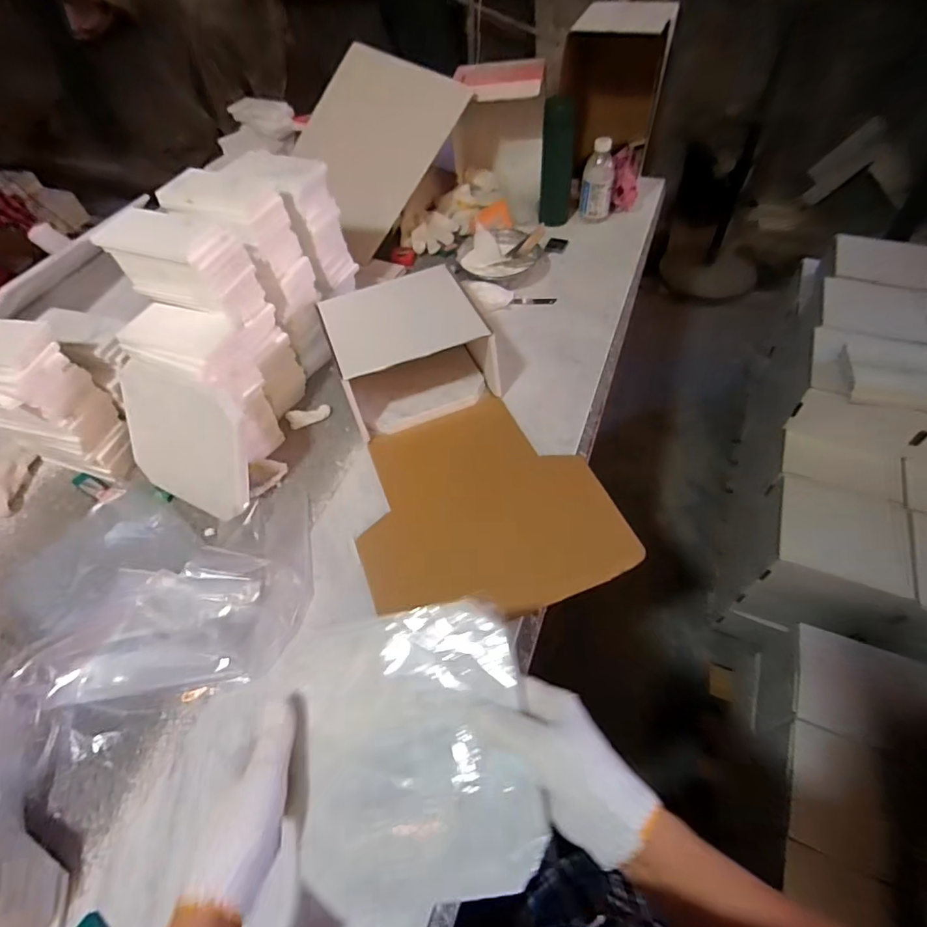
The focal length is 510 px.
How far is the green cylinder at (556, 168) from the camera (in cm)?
105.9
